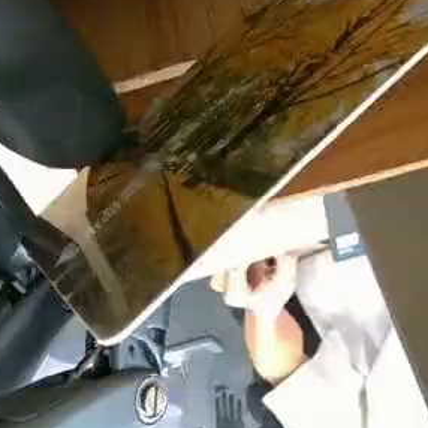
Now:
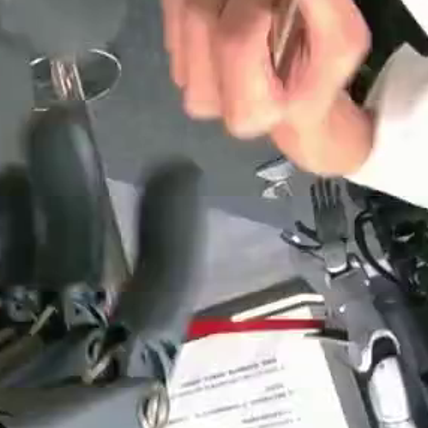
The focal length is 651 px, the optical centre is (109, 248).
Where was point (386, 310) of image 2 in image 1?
out of view
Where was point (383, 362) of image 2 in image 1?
out of view
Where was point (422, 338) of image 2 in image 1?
out of view
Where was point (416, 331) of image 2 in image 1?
out of view
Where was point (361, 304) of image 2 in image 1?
out of view
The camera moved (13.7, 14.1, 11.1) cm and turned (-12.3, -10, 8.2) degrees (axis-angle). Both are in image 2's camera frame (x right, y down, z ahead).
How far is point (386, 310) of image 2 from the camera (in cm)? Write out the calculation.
In image 1: out of view, so can't triangulate
Estimated depth ≈ 178.5 cm
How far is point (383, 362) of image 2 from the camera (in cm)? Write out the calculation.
In image 1: out of view, so can't triangulate
Estimated depth ≈ 174.6 cm
